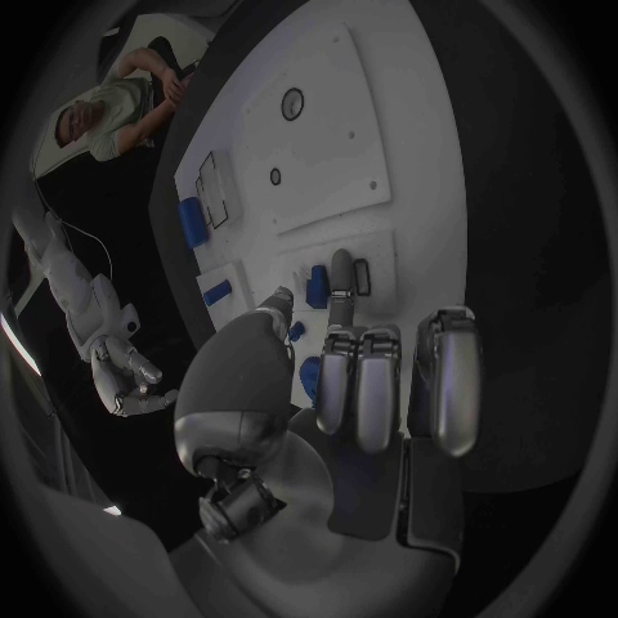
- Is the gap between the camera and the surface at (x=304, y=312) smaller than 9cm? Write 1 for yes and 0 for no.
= 0
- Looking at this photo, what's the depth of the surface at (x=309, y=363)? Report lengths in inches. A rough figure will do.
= 8
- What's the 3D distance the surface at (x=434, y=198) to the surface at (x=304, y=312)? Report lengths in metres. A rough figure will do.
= 0.15
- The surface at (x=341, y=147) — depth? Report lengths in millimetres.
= 97
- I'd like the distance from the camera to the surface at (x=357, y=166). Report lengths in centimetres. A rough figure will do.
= 10
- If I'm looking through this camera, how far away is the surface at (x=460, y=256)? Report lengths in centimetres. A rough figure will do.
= 9
